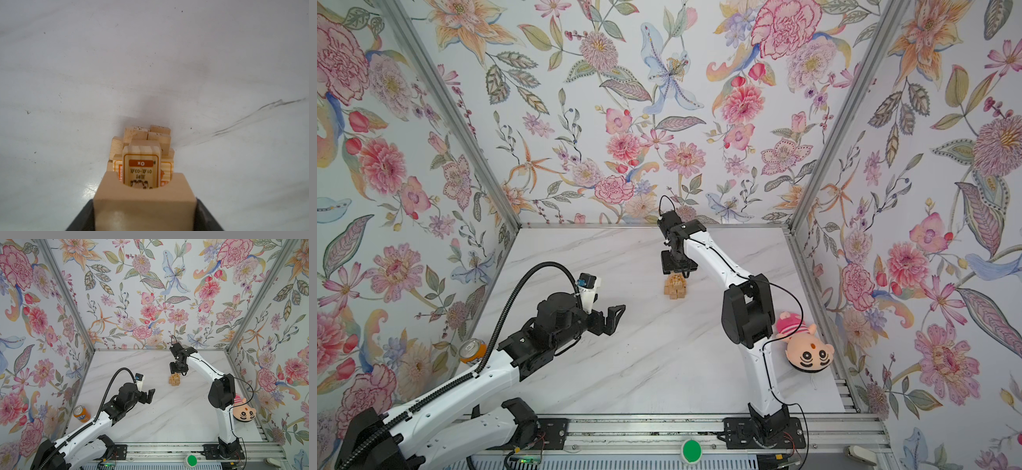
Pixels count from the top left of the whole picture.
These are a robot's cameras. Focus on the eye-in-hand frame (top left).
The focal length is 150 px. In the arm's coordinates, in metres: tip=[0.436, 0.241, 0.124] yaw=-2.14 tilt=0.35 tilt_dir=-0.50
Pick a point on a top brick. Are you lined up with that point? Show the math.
Top brick: pixel (141, 167)
Going straight down, the gripper lands at: (142, 208)
Error right in the image ≈ -0.001 m
Error up in the image ≈ 0.016 m
Image right, in the arm's axes = (cos(yaw), sin(yaw)) = (cos(-2.14), sin(-2.14)) = (-0.539, -0.842)
Image up, in the arm's axes = (-sin(yaw), cos(yaw)) = (0.842, -0.539)
Move = error right × image right + error up × image up = -0.001 × (-0.539, -0.842) + 0.016 × (0.842, -0.539) = (0.014, -0.008) m
Target = tip + move = (0.436, 0.241) + (0.014, -0.008) = (0.450, 0.233) m
Length of the move = √(0.014² + (-0.008)²) = 0.016 m
Lined up (within 0.02 m)? 0.016 < 0.02, so yes
